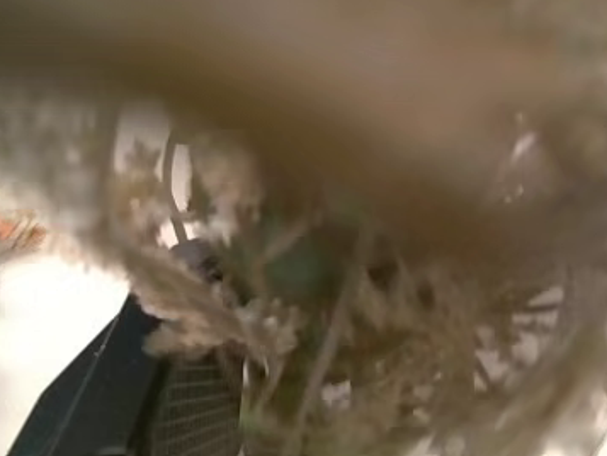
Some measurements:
<question>If you measured straight from the spot at pixel column 162, row 332 to the spot at pixel column 294, row 363 with a ruler, what would you get? Tell me briefly.</question>
<answer>Looks like 15 millimetres.</answer>
<question>Estimate the distance that separates the spot at pixel column 5, row 48 and the spot at pixel column 201, row 390. Tell me briefly.</question>
<answer>Roughly 39 millimetres in a straight line.</answer>
<question>Work out how far the spot at pixel column 162, row 332 is from the camera's viewpoint. Tell me briefly.</question>
<answer>73 millimetres, roughly.</answer>
<question>Estimate how far from the lens the spot at pixel column 310, row 368 is. Answer in a sentence.</question>
<answer>It's 71 millimetres away.</answer>
<question>If I'm looking through this camera, how far away is the spot at pixel column 5, row 48? Answer in a sentence.</question>
<answer>It's roughly 55 millimetres from the lens.</answer>
<question>In this picture, how far from the camera is the spot at pixel column 223, row 424? Answer in a sentence.</question>
<answer>I'd say 81 millimetres.</answer>
<question>Not the pixel distance, the real one: how far is the spot at pixel column 310, row 368 from the spot at pixel column 223, row 424? Tell me briefly.</question>
<answer>About 17 millimetres apart.</answer>
